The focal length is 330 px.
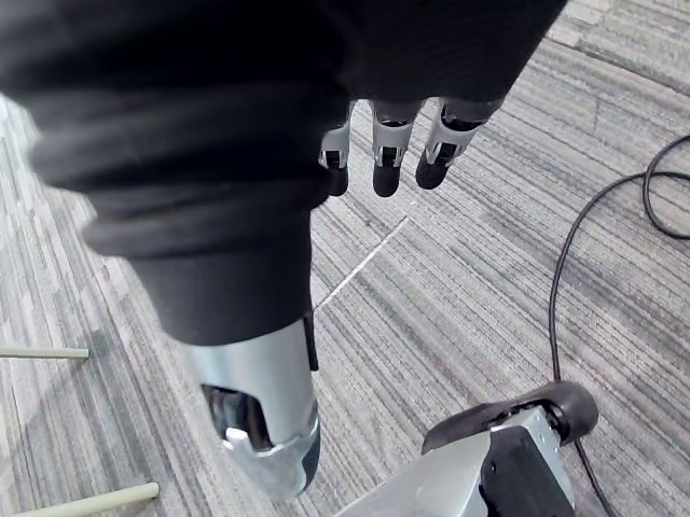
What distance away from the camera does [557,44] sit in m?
0.48

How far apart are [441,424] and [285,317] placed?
39.9cm

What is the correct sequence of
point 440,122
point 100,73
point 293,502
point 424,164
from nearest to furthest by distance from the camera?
point 100,73 → point 440,122 → point 424,164 → point 293,502

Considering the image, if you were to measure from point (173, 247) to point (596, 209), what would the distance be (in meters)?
0.50

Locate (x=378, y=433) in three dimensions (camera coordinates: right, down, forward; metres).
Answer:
(0.056, 0.220, 0.438)

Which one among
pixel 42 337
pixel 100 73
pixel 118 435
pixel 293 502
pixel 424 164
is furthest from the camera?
pixel 42 337

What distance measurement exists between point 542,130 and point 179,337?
545 mm

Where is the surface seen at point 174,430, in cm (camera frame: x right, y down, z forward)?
(-29.8, 29.2, 59.2)

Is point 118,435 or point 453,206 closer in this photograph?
point 453,206

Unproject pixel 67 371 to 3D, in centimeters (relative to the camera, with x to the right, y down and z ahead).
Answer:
(-65.6, 24.3, 78.2)

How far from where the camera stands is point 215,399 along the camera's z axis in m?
0.07

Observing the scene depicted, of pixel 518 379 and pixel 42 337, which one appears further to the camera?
pixel 42 337

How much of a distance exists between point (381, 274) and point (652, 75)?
43.9cm

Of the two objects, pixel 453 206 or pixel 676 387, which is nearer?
pixel 676 387

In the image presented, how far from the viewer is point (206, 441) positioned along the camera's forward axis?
554mm

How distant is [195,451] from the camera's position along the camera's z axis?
0.56m

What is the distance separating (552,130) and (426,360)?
360 mm

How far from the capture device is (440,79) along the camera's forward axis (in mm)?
78

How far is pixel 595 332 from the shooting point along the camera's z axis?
372 mm

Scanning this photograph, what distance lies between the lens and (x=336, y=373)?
0.49 metres

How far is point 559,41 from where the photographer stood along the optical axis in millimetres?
477

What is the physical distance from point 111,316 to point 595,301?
3.056 ft

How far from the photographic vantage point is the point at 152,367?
0.67m
